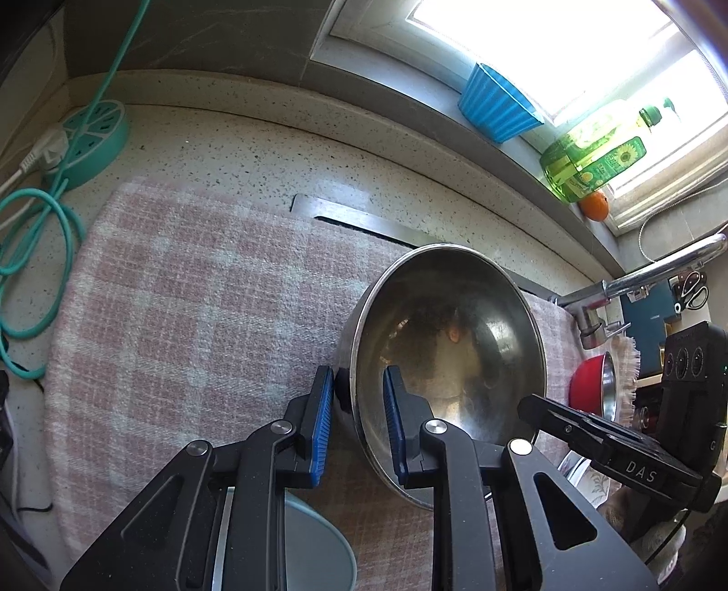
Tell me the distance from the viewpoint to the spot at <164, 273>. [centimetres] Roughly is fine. 15 cm
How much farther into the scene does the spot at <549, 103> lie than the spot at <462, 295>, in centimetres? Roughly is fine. 12 cm
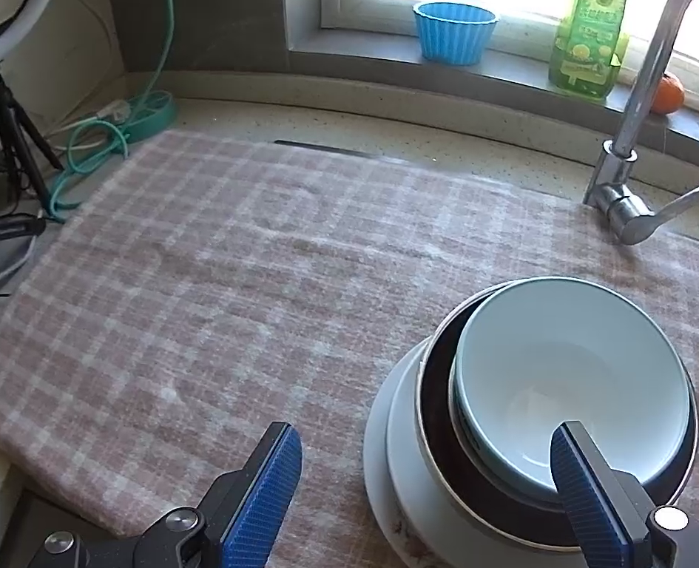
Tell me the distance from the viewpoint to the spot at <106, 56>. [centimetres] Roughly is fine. 66 cm
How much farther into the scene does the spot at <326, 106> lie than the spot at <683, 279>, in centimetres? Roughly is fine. 27 cm
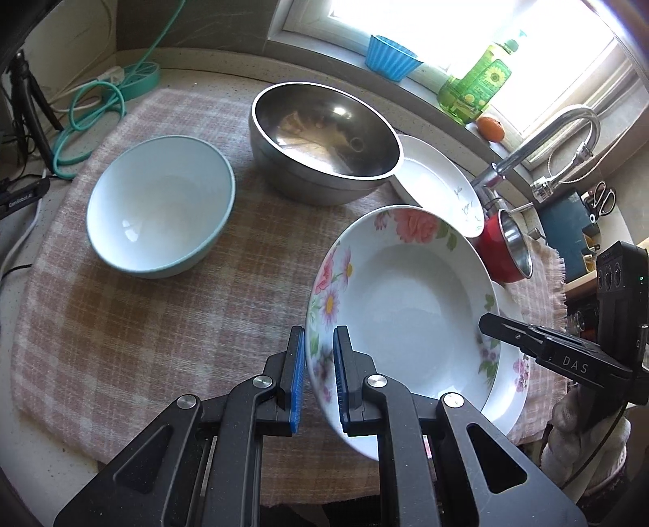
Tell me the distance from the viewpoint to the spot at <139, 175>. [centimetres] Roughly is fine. 14 cm
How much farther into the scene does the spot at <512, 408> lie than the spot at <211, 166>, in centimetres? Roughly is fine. 5 cm
